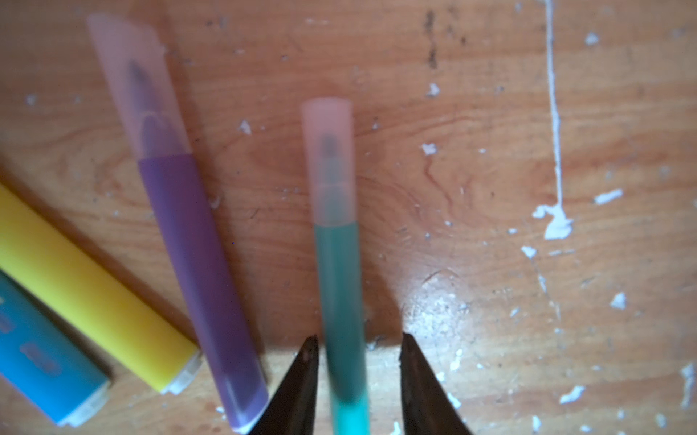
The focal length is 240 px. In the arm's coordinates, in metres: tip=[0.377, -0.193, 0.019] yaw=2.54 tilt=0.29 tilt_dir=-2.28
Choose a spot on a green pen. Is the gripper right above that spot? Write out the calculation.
Green pen: pixel (337, 266)
Where the gripper would land: (352, 350)
Error right in the picture ≈ -0.005 m
Error up in the picture ≈ 0.034 m
Picture right, in the arm's axes = (cos(yaw), sin(yaw)) = (cos(2.54), sin(2.54)) = (-0.824, 0.566)
Picture up, in the arm's axes = (-sin(yaw), cos(yaw)) = (-0.566, -0.824)
Move = error right × picture right + error up × picture up = -0.005 × (-0.824, 0.566) + 0.034 × (-0.566, -0.824) = (-0.015, -0.031) m
Goal = tip + move = (0.377, -0.193) + (-0.015, -0.031) = (0.362, -0.224) m
Length of the move = √((-0.015)² + (-0.031)²) = 0.034 m
Lined up (within 0.02 m)? 0.034 ≥ 0.02, so no
